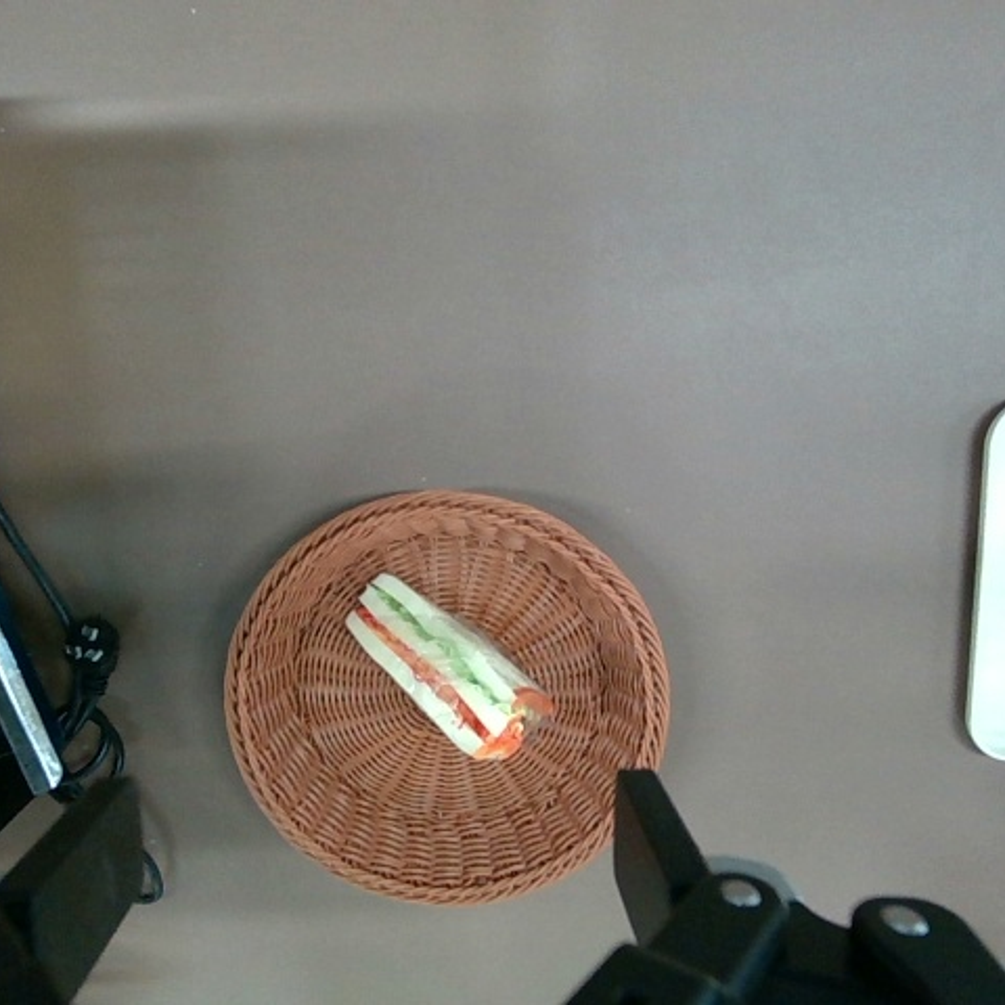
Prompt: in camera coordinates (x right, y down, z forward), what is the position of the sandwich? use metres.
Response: -0.024, 0.093, 0.484

